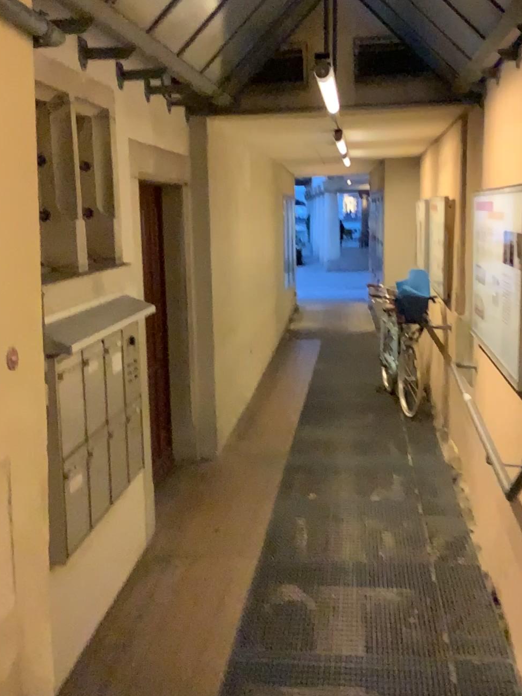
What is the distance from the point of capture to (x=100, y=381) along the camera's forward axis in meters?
3.79

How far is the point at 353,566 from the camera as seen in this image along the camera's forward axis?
4573mm

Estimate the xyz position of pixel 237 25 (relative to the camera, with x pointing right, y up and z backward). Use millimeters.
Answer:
(-136, 1811, -4745)

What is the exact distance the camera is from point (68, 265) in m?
3.77

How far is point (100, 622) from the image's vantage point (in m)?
3.97

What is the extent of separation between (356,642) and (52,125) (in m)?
2.71

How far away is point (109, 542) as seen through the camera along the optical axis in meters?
4.12

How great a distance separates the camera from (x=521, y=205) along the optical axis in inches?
145

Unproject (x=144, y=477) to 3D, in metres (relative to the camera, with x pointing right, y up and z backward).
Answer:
(-0.66, -0.74, -4.83)

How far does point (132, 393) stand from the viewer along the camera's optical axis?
4.46m

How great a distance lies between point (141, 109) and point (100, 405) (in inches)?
70.8

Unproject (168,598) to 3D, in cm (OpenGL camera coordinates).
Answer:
(-46, -124, -421)

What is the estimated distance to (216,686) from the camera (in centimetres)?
345

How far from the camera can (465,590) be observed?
14.0 feet
